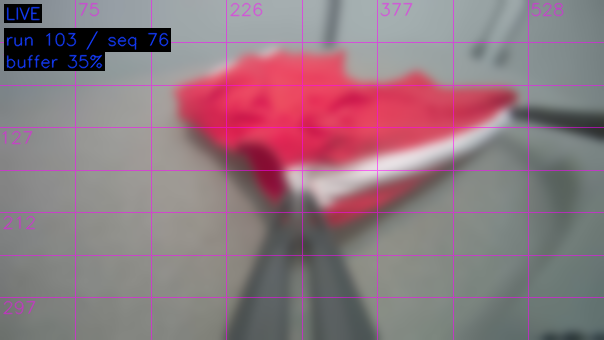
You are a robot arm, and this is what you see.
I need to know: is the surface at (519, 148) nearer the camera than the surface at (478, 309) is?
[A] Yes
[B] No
[B] No

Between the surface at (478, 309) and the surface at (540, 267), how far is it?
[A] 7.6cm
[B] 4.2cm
[A] 7.6cm

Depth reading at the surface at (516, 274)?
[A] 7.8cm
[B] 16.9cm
[B] 16.9cm

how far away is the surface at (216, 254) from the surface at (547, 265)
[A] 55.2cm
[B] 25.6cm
[B] 25.6cm

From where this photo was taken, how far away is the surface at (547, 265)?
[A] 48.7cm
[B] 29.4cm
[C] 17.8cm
[C] 17.8cm

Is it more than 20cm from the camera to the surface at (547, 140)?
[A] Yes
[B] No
[A] Yes

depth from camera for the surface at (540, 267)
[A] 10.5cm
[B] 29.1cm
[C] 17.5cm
[C] 17.5cm

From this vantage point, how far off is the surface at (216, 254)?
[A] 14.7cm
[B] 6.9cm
[A] 14.7cm

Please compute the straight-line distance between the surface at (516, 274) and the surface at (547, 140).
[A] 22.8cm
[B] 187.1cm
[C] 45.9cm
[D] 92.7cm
[A] 22.8cm

